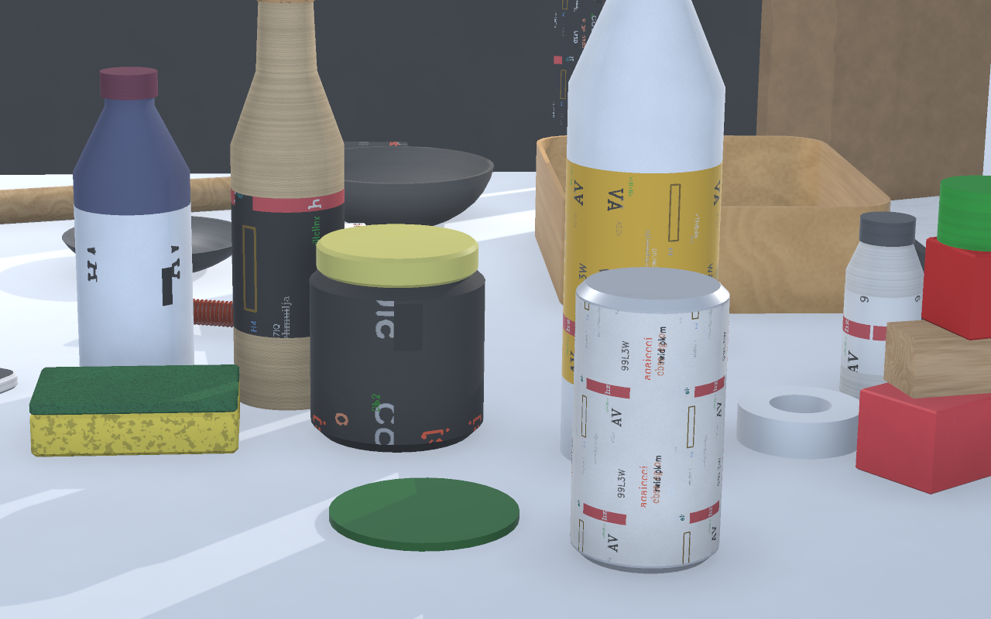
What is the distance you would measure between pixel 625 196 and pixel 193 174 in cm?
80.4

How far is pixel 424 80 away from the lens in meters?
1.829

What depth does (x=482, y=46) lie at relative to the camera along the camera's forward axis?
182.6 cm

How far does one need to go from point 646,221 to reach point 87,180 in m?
0.302

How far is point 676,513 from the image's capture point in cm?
93.2

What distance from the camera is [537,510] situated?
1.017 m

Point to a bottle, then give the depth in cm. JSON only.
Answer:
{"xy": [132, 232], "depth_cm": 113.7}

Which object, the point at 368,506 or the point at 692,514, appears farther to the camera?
the point at 368,506

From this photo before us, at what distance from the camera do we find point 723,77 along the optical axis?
1.854 meters

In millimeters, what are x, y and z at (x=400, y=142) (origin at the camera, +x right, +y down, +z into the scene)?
(-77, -135, 1771)

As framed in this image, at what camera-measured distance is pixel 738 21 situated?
1.843 metres

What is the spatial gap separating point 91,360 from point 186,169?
114 mm

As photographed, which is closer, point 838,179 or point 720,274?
point 720,274

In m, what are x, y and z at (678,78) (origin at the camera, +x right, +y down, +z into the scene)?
(0.086, -0.108, 1.024)

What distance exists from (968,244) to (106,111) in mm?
447

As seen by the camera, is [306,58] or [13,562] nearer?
[13,562]

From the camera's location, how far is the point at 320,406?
1105mm

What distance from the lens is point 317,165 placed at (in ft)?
3.716
